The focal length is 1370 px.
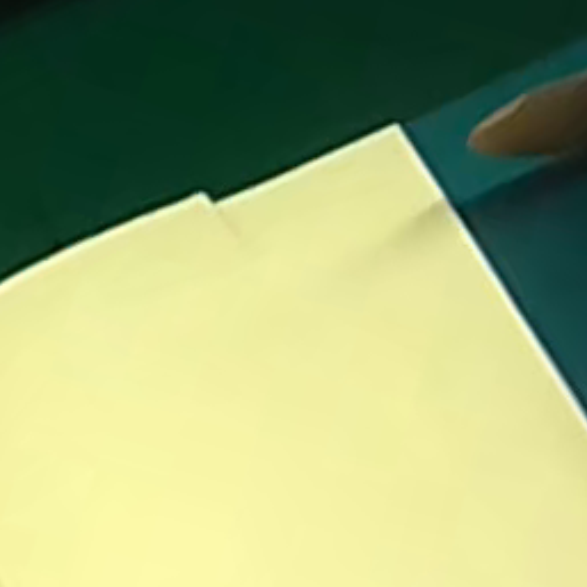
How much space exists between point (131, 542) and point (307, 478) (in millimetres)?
51

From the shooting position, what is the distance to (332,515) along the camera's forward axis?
0.375 metres

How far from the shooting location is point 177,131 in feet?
1.614

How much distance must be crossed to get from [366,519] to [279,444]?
0.033m

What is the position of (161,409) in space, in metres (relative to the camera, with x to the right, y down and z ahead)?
(-0.038, 0.033, 0.394)

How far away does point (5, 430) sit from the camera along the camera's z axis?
1.286 ft

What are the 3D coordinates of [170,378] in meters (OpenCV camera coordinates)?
(-0.036, 0.024, 0.399)

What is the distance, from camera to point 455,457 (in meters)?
0.378

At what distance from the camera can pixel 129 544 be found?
1.228 feet

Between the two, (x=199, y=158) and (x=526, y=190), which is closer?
(x=526, y=190)

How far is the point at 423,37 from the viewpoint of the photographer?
1.606 feet

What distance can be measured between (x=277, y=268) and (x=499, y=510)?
0.102 metres

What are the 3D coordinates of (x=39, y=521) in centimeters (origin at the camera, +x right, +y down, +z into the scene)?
(-6.9, 6.2, 37.8)

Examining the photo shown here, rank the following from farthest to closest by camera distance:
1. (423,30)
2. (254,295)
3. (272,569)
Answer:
(423,30), (254,295), (272,569)

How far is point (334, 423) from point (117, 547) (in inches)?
2.70

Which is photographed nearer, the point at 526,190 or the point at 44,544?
the point at 44,544

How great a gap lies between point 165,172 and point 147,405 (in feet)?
0.403

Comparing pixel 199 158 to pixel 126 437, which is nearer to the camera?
pixel 126 437

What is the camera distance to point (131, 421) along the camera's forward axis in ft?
1.289

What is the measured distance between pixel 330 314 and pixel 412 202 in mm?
46

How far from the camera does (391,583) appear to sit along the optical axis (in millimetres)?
362

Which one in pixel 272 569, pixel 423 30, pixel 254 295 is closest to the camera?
pixel 272 569

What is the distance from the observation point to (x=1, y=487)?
0.383 metres
